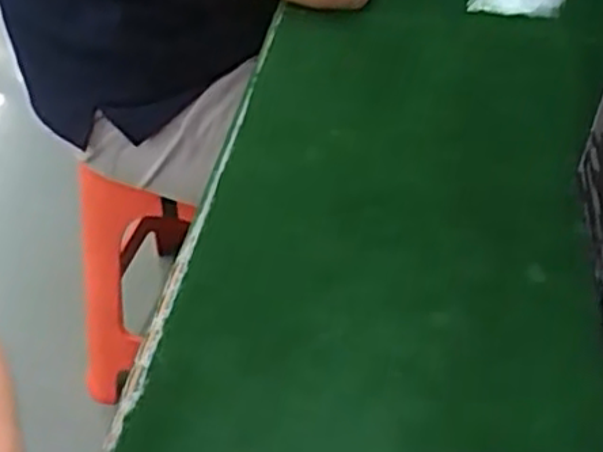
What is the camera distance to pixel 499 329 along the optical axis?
42.2cm

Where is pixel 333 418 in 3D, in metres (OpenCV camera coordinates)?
(0.015, 0.090, 0.382)

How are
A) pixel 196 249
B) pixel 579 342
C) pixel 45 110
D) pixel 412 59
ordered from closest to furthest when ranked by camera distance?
pixel 579 342, pixel 196 249, pixel 412 59, pixel 45 110

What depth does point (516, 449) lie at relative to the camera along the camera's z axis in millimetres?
368

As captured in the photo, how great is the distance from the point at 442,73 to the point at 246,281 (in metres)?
0.255

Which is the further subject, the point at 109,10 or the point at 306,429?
the point at 109,10

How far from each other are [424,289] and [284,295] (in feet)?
0.248

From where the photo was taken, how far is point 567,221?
480mm

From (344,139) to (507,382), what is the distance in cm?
22.1

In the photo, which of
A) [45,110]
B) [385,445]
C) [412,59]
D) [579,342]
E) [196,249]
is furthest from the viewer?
[45,110]

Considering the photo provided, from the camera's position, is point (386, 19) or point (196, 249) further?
point (386, 19)

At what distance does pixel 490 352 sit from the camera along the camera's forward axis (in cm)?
41.2

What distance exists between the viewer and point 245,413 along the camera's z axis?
0.381 meters

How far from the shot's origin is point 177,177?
87.1cm

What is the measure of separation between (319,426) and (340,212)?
15.8cm

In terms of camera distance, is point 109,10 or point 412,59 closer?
point 412,59

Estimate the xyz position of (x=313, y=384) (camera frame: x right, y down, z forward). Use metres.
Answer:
(0.006, 0.077, 0.398)

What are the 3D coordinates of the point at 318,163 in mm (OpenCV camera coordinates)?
(11, -41, 534)

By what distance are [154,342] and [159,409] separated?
0.040 m

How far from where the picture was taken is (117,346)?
1.180m

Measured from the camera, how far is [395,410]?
0.387m

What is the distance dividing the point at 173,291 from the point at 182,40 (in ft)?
1.416

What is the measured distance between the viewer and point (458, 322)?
427mm
